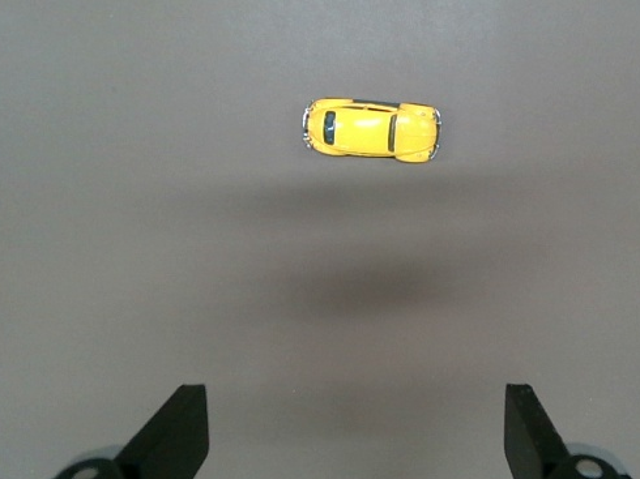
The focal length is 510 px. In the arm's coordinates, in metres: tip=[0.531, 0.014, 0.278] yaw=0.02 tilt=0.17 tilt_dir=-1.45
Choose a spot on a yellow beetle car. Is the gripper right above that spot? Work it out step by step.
Yellow beetle car: pixel (357, 127)
Where the gripper would land: (371, 194)
Offset right in the picture ≈ -0.009 m
Offset up in the picture ≈ 0.061 m
Picture right, in the arm's axes = (cos(yaw), sin(yaw)) = (cos(0.02), sin(0.02)) = (1.000, 0.020)
Picture up, in the arm's axes = (-sin(yaw), cos(yaw)) = (-0.020, 1.000)
Move = offset right × picture right + offset up × picture up = -0.009 × (1.000, 0.020) + 0.061 × (-0.020, 1.000) = (-0.010, 0.061) m
Target = tip + move = (0.531, 0.014) + (-0.010, 0.061) = (0.521, 0.075) m
Distance to move = √((-0.010)² + 0.061²) = 0.062 m
Lined up (within 0.02 m)? 0.062 ≥ 0.02, so no
